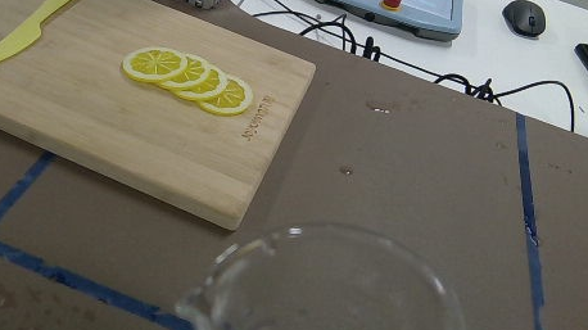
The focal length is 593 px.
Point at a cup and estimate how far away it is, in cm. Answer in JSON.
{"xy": [326, 318], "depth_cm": 40.4}
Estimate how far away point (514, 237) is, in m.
0.514
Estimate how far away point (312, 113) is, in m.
0.589
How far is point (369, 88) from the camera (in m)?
0.648
